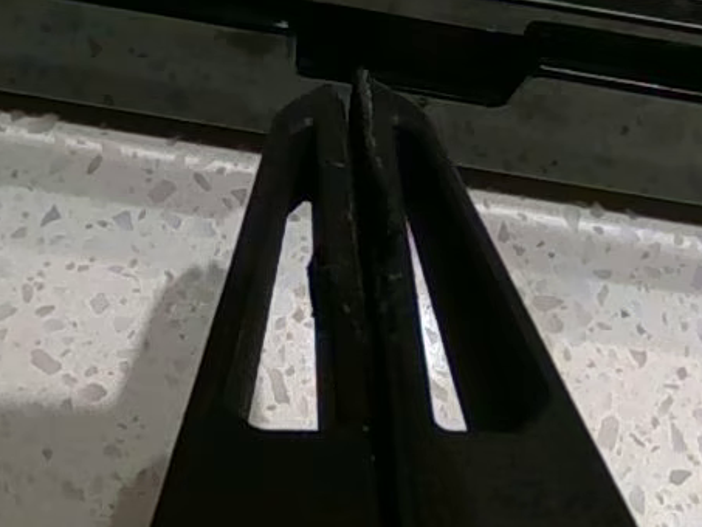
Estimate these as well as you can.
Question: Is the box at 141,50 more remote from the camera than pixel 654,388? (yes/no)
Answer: no

